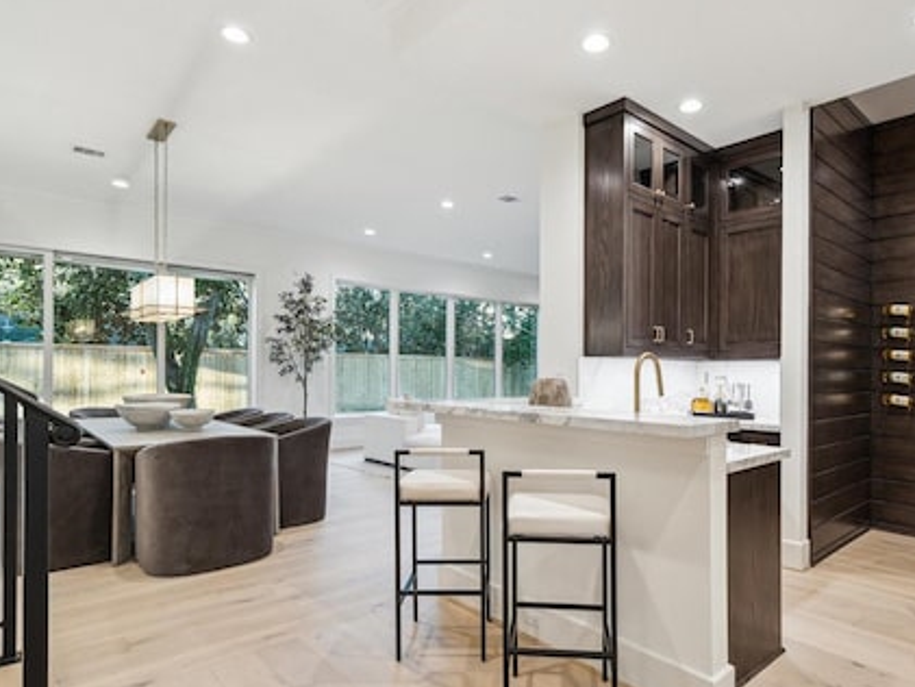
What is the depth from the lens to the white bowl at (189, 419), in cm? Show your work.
Opposite edges: (170, 420), (212, 419)
Real span parallel to the image plane ≈ 28.4 cm
Span in pixels = √((212 - 170)² + (420 - 419)²) = 42 px
Focal length ≈ 610 px
Distance from the camera = focal length × real span / span in pixels = 610 × 28.4 / 42 = 412.5 cm
